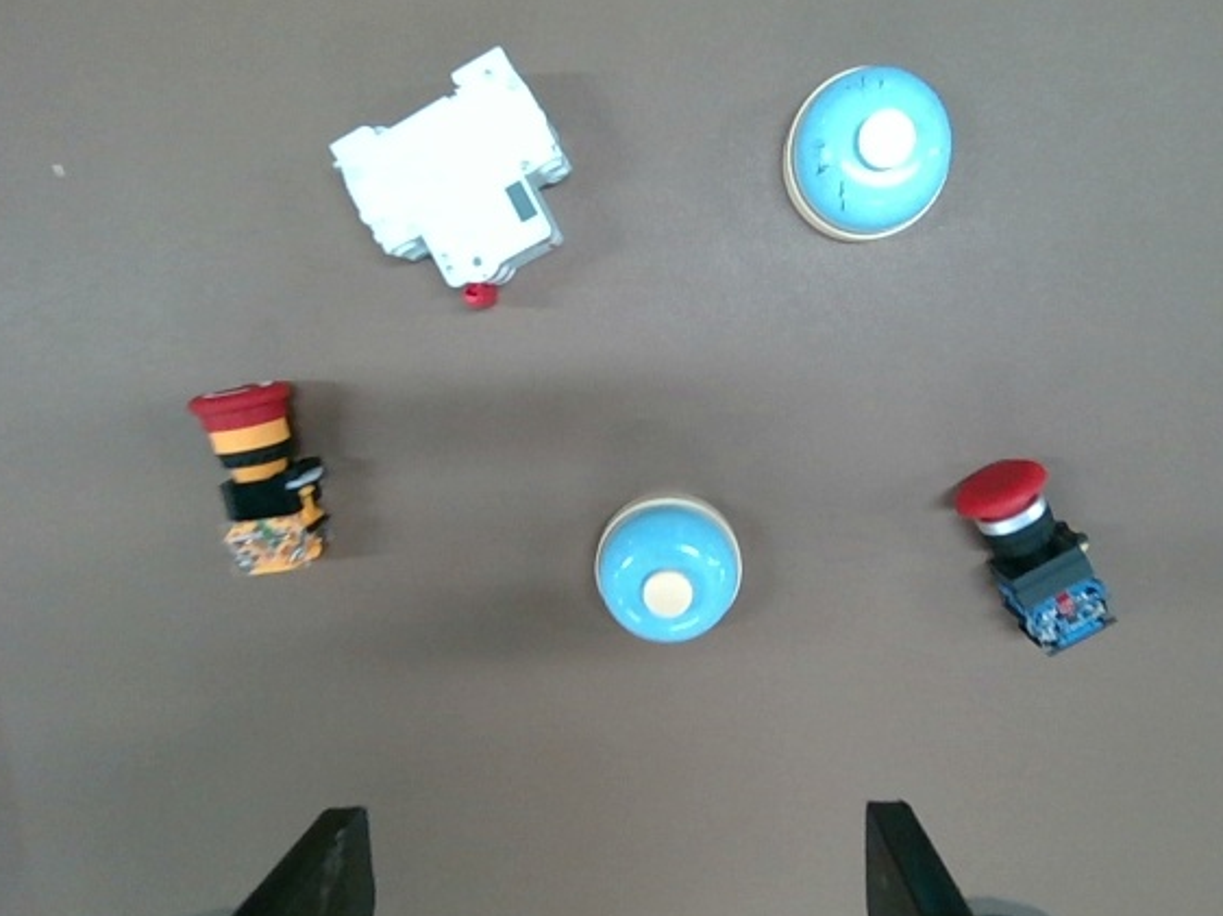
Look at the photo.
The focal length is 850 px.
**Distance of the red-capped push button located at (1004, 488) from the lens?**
Approximately 0.340m.

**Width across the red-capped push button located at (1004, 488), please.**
Approximately 0.036m.

